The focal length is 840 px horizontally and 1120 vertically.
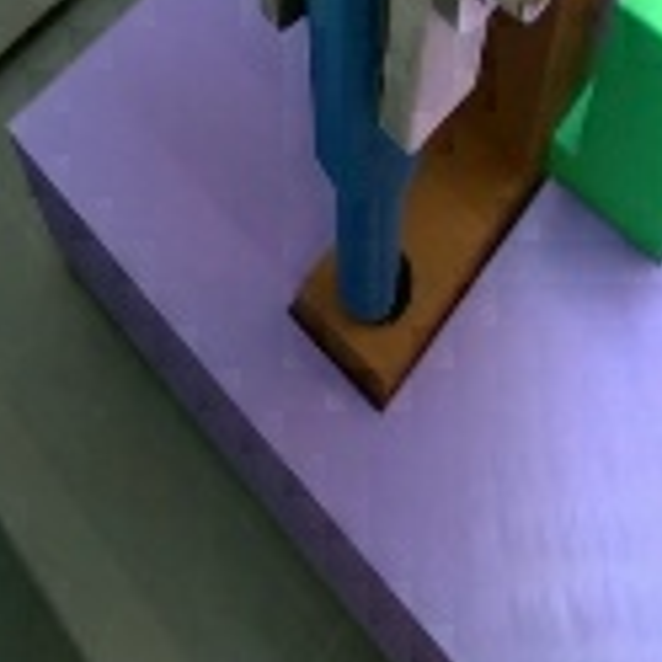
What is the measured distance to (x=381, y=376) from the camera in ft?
0.682

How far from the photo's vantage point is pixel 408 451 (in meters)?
0.210

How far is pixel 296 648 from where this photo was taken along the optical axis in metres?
0.246

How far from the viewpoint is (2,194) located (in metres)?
0.307

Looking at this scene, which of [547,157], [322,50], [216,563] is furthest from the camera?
[216,563]

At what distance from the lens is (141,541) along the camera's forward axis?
0.258 metres

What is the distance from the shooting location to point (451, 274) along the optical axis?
21.8 centimetres

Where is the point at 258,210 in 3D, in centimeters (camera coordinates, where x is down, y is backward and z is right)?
(-2.6, -23.6, -2.1)

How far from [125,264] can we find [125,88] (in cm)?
4.9

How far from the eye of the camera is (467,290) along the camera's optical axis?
22.8 centimetres

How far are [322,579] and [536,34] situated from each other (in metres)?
0.131

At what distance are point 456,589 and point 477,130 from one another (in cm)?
9.3

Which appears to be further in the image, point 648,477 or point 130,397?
point 130,397

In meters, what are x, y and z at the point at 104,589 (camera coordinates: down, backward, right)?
(0.057, -0.254, -0.067)

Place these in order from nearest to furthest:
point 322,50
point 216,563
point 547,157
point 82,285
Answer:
point 322,50
point 547,157
point 216,563
point 82,285

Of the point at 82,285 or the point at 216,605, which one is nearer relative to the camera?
the point at 216,605

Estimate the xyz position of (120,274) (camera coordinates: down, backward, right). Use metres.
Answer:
(-0.012, -0.239, -0.061)

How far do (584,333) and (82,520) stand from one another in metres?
0.154

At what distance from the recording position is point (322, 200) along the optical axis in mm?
237

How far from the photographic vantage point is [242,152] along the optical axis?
24.4cm

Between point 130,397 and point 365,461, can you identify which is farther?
point 130,397

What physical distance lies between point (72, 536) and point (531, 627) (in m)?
0.140

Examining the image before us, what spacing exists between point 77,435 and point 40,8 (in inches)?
5.61
